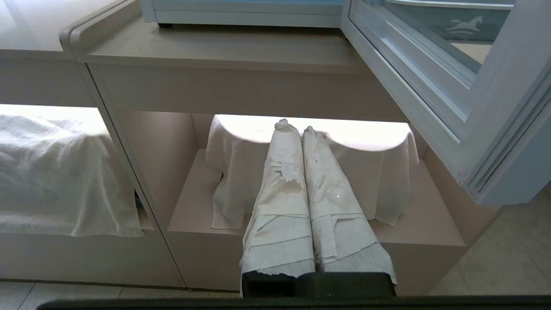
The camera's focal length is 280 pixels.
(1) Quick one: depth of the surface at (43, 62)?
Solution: 44.1 cm.
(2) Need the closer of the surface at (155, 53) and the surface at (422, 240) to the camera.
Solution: The surface at (155, 53).
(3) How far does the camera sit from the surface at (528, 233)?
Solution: 125.3 cm.
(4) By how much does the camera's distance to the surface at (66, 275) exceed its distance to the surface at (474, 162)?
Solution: 79.9 cm.
